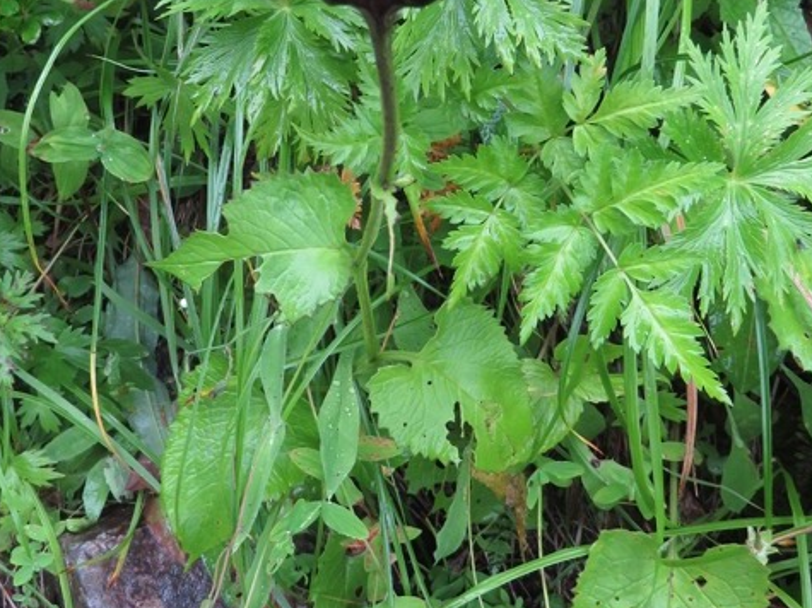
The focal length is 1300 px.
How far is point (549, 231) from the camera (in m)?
0.547
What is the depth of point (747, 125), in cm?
54.9
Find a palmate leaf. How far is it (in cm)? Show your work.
Pixel: (766, 168)
Opposite edges: (735, 325), (763, 7)
Size in pixels = √((763 - 735)² + (325 - 7)²) = 319 px
True size ≈ 13.4 cm
Depth = focal length · true size / size in pixels = 1300 · 13.4 / 319 = 54.6 cm
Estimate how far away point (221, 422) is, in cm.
61.8
